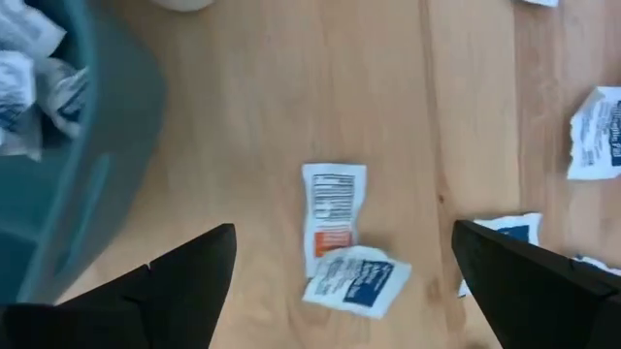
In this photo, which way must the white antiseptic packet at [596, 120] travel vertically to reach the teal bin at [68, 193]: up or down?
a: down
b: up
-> a
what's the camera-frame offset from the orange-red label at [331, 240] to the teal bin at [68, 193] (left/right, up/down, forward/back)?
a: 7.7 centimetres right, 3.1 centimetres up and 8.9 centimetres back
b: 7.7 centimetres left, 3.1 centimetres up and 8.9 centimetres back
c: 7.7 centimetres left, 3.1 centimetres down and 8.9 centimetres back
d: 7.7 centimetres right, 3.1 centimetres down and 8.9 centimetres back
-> b
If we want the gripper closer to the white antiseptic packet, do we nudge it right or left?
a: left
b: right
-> b
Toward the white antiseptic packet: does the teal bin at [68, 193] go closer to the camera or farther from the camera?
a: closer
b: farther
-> b
